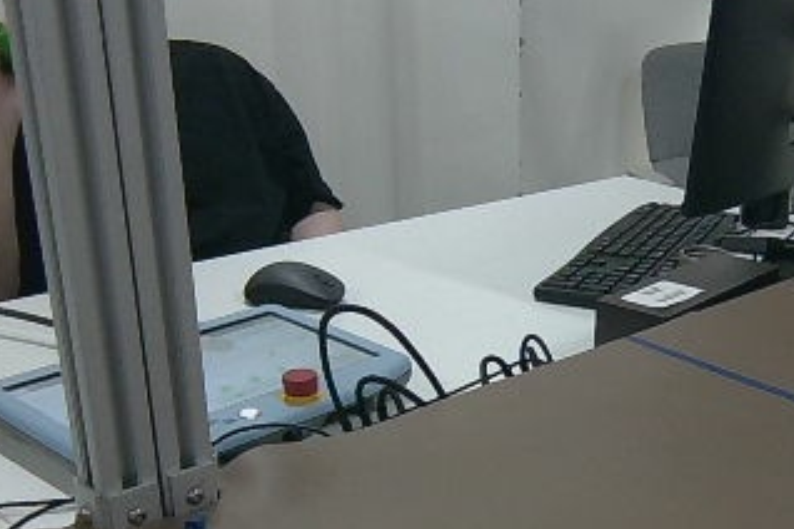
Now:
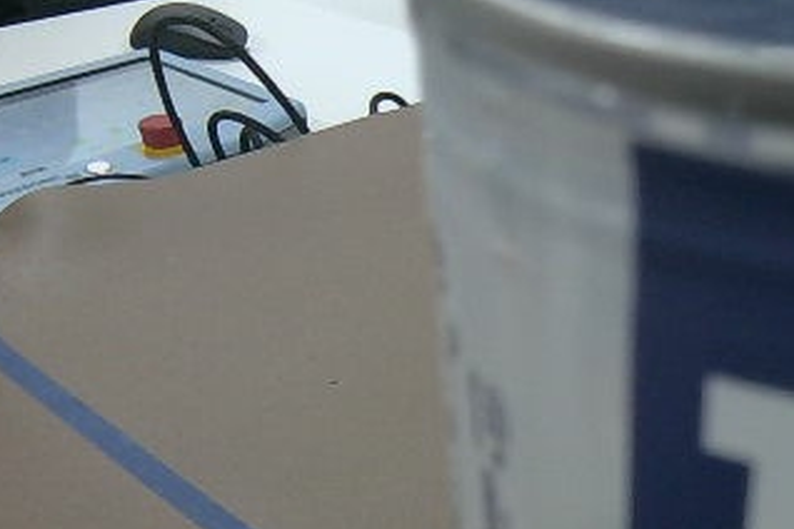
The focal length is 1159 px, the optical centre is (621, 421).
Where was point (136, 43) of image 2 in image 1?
[251, 297]
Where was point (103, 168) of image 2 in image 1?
[253, 414]
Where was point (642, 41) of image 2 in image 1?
out of view
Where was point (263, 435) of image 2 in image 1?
out of view
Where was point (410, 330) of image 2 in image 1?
out of view
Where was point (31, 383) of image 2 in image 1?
out of view
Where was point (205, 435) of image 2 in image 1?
out of view
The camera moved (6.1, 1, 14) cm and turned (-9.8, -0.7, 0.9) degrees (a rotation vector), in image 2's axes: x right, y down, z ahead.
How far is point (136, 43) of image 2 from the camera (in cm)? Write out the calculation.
Same point in image 1: (251, 297)
Lens distortion: small
Corrected for the turn = (251, 297) rotated by (9.8, 0.7, -0.9) degrees = (251, 98)
Disparity in x = 251 − 136 = 115 px
Pixels from centre = 251 − 621 = -370 px
Depth = (focal length × move right − pixels from centre × move ahead) ÷ disparity = (1159 × 6.1 − (-370) × 14) ÷ 115 = (7069.9 − (-5180)) ÷ 115 = 12249.9 ÷ 115 = 106.5 cm
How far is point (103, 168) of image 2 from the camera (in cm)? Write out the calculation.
Same point in image 1: (253, 414)
Lens distortion: small
Corrected for the turn = (253, 414) rotated by (9.8, 0.7, -0.9) degrees = (261, 220)
Disparity in x = 261 − 103 = 158 px
Pixels from centre = 261 − 621 = -360 px
Depth = (focal length × move right − pixels from centre × move ahead) ÷ disparity = (1159 × 6.1 − (-360) × 14) ÷ 158 = (7069.9 − (-5040)) ÷ 158 = 12109.9 ÷ 158 = 76.6 cm
